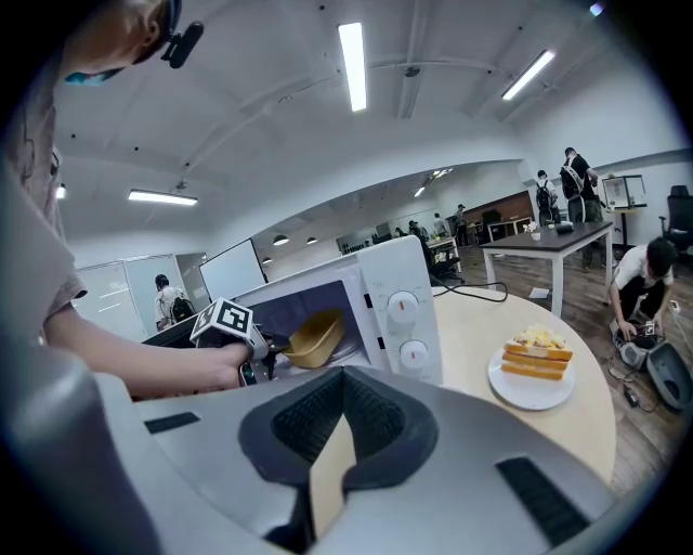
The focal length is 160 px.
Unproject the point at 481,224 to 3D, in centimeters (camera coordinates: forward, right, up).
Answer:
(364.4, 370.7, 157.2)

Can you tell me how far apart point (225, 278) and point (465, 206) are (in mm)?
5633

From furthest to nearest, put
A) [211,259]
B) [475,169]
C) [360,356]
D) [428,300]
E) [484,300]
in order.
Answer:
[475,169]
[211,259]
[484,300]
[360,356]
[428,300]

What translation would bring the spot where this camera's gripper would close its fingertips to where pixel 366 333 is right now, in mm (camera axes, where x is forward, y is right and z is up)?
(160, 39, -34)

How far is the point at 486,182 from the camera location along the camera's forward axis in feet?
9.81

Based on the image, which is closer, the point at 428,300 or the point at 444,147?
the point at 428,300

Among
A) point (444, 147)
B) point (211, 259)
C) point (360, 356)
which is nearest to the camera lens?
point (360, 356)

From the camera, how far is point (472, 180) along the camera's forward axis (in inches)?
127.81

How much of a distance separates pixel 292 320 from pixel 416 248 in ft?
1.57

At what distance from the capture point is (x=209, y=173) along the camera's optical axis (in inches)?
83.94

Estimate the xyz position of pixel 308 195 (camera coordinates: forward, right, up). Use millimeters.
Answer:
(2784, -726, 1596)

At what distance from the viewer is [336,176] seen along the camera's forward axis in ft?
8.75

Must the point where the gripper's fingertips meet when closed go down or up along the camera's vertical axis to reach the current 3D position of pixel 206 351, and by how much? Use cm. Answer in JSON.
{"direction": "down", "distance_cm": 5.0}

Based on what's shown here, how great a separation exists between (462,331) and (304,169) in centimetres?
333.9

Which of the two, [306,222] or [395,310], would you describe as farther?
[306,222]

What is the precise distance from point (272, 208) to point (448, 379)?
348.6 cm

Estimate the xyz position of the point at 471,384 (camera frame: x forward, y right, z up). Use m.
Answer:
(0.205, 0.205, -0.169)

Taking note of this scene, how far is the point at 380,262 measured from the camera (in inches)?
7.92

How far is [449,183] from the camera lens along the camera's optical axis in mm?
3625

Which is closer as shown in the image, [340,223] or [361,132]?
[361,132]

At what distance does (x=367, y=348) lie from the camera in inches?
10.81

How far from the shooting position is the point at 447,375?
24.8 cm

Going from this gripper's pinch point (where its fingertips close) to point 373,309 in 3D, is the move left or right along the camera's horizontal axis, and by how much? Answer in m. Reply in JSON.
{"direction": "right", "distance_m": 0.047}

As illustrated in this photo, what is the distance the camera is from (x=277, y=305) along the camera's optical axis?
1.643 ft

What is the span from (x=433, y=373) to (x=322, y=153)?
3434mm

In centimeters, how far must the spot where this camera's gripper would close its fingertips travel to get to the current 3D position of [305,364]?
26.0

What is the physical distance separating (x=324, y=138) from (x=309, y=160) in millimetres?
511
